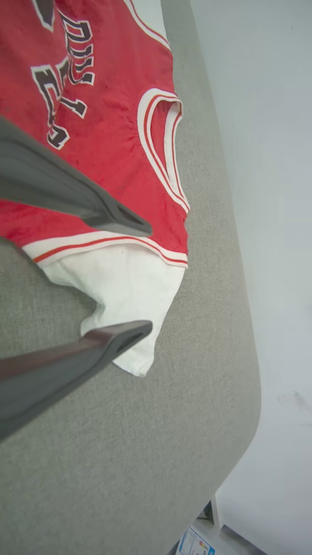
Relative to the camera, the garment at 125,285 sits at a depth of 20.0 centimeters.
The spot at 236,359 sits 33.6 centimeters from the camera.
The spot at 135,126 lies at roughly 22.9 centimeters from the camera.
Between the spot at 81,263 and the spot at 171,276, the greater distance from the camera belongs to the spot at 171,276.
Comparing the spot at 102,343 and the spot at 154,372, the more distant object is the spot at 154,372.
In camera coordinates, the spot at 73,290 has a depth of 17.7 centimeters.
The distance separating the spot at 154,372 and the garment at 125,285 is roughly 9.8 centimeters.
